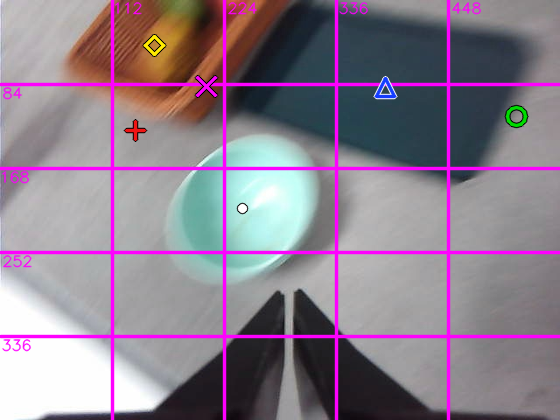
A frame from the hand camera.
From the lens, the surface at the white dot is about 37.9 centimeters away.
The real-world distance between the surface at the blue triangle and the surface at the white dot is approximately 18.7 centimeters.
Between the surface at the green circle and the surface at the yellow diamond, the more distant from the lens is the surface at the yellow diamond.
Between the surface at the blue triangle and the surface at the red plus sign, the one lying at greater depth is the surface at the red plus sign.
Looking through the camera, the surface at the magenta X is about 41.2 centimeters away.
